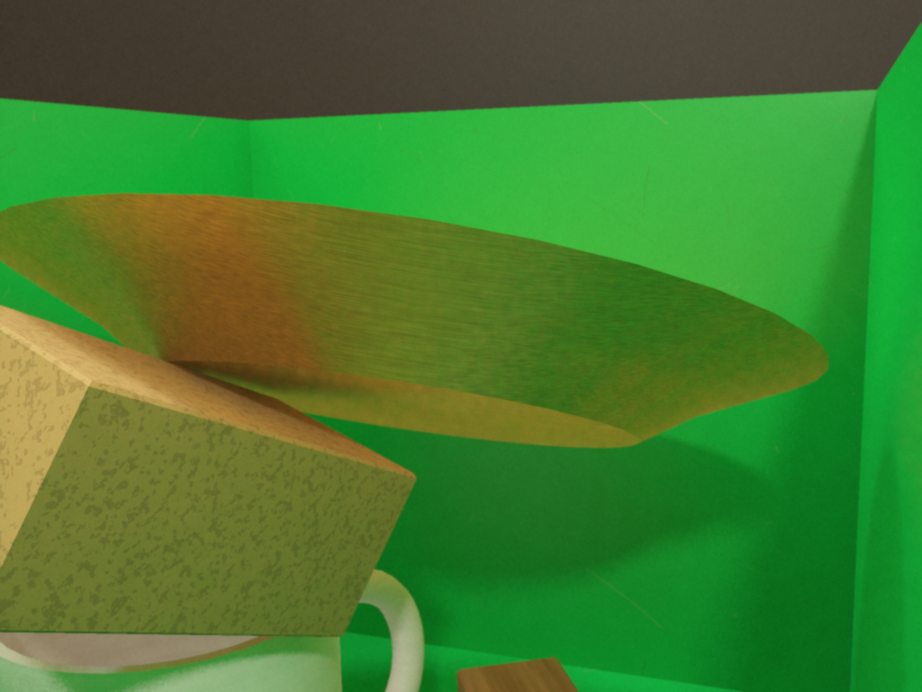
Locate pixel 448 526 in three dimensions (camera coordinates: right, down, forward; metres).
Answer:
(-0.005, 0.073, 0.399)

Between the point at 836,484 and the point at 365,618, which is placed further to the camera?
the point at 365,618

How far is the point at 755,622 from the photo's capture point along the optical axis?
1.189ft

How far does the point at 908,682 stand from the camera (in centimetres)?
15.6

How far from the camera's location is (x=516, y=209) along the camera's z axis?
36.8 centimetres

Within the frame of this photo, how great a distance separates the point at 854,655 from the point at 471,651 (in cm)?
14.8

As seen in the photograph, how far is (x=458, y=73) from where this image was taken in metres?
0.686

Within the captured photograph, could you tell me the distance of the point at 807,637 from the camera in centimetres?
35.7

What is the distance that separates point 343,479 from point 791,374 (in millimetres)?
105

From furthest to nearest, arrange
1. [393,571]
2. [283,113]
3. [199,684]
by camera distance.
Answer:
[283,113]
[393,571]
[199,684]

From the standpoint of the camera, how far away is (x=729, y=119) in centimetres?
33.7

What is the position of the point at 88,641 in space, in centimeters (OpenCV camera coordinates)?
(-10.6, 8.4, 28.1)

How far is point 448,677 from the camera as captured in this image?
1.261ft

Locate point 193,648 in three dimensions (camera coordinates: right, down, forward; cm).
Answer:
(-8.1, 9.1, 29.7)

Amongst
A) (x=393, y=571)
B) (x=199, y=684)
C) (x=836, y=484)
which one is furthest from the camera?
(x=393, y=571)

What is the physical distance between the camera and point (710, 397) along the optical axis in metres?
0.229

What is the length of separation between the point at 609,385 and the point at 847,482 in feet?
0.588

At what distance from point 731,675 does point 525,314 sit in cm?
24.6

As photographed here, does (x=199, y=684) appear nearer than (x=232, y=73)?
Yes

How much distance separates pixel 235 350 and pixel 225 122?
0.685ft

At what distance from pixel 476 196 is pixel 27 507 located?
0.248 m

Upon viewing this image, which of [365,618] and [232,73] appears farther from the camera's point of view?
[232,73]

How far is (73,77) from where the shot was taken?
73.4cm
